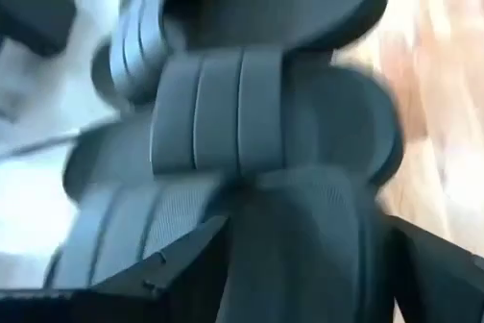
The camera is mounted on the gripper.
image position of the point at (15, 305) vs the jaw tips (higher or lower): lower
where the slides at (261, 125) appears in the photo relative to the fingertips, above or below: above
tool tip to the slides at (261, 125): 64 millimetres
